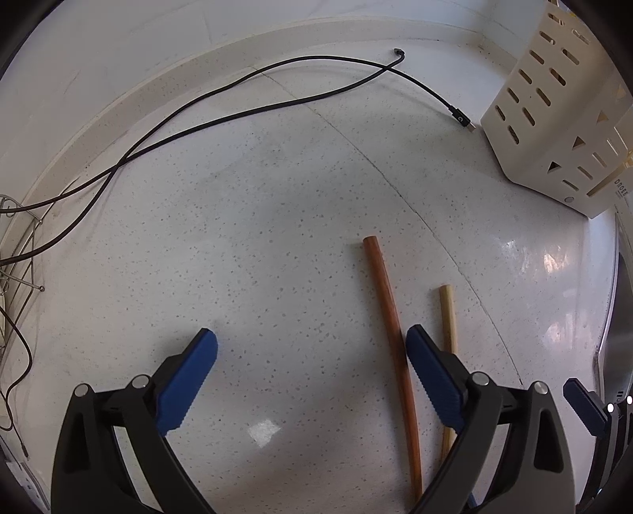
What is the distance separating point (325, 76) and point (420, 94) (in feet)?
0.312

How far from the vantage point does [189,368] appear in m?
0.083

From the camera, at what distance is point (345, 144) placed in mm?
154

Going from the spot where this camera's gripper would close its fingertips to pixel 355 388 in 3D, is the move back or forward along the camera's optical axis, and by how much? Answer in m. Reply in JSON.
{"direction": "back", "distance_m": 0.019}

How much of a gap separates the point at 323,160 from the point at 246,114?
8.0 cm

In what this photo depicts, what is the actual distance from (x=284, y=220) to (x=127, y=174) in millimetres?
148

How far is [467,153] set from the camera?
15.8 centimetres

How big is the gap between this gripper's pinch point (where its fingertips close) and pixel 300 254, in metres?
0.042

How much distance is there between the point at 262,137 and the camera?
0.156 m

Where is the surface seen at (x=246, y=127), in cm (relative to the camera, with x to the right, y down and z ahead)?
(-5.1, -10.5, 15.9)

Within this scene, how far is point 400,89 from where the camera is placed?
17.9 cm

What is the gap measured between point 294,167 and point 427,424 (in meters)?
0.177

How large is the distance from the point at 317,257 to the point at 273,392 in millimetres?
75

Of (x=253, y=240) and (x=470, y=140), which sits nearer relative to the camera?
(x=253, y=240)

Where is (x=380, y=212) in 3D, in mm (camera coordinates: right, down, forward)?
(40, -32, 139)

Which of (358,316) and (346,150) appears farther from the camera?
(346,150)

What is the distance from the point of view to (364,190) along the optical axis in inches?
5.63

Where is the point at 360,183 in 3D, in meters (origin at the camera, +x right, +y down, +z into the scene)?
(0.030, -0.051, 0.144)

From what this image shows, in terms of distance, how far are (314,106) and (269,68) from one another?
0.077 m

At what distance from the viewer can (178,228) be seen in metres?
0.135

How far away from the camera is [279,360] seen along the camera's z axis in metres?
0.115

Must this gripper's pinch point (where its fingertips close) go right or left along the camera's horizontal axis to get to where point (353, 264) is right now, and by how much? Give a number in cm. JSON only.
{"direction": "right", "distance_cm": 2.2}

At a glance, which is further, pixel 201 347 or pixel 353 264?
pixel 353 264

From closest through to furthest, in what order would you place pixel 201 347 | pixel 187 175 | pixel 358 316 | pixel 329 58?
1. pixel 201 347
2. pixel 358 316
3. pixel 187 175
4. pixel 329 58

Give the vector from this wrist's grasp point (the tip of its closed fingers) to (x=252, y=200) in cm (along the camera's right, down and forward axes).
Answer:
(-3.6, -7.4, 1.0)

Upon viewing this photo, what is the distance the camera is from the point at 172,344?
115 mm

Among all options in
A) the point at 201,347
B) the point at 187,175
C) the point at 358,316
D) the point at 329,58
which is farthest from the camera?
the point at 329,58
